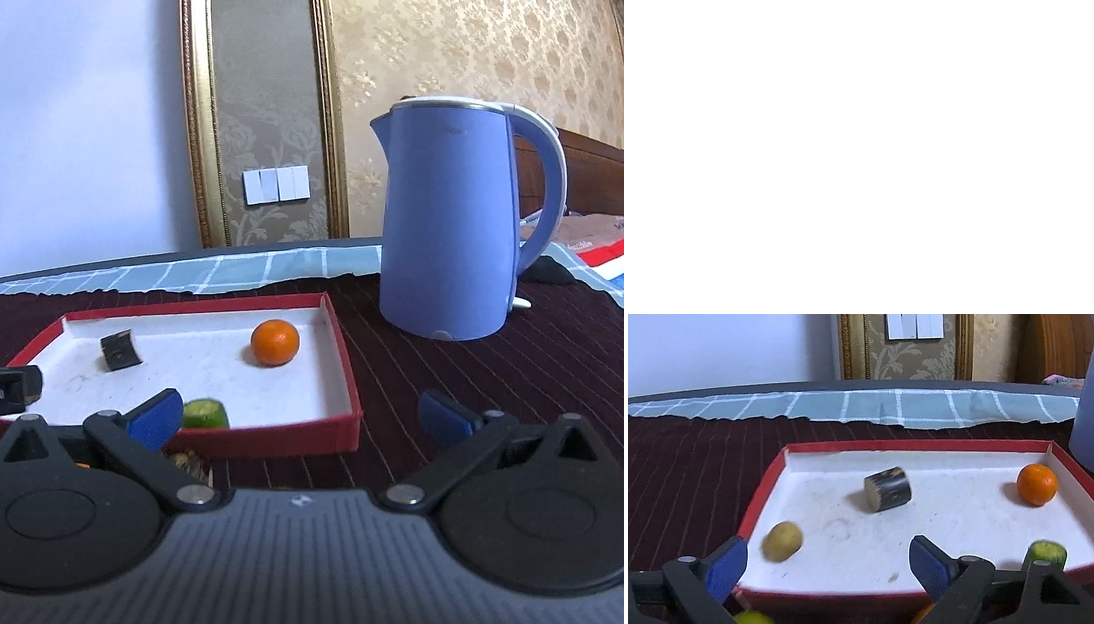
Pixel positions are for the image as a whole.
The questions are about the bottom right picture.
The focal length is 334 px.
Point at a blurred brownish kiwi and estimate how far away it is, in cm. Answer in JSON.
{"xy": [782, 541], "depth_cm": 24.9}
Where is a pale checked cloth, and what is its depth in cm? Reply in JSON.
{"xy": [832, 404], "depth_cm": 54.5}
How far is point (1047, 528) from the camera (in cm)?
25.1
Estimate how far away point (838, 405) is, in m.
0.544
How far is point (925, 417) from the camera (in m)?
0.488
